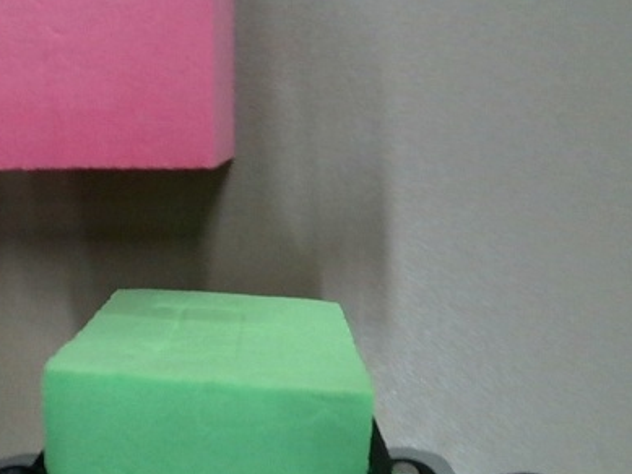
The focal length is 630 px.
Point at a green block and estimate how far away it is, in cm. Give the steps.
Pixel: (208, 416)
Endpoints: (46, 430), (369, 430)
Apparent size = 369 − 46 = 323 px
Actual size ≈ 5.8 cm
Depth = focal length × actual size / apparent size = 630 × 5.8 / 323 = 11.3 cm
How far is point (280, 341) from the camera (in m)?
0.13
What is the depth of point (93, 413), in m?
0.11
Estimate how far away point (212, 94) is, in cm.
12.1
